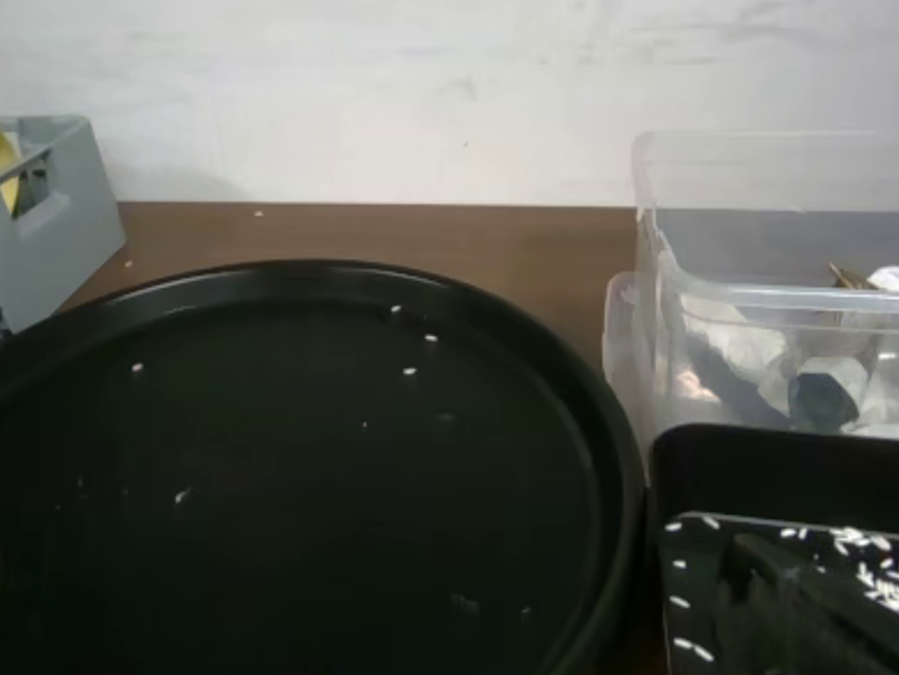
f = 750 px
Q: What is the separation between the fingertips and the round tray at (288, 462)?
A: 0.270 m.
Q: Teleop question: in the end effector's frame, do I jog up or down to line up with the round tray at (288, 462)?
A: Down.
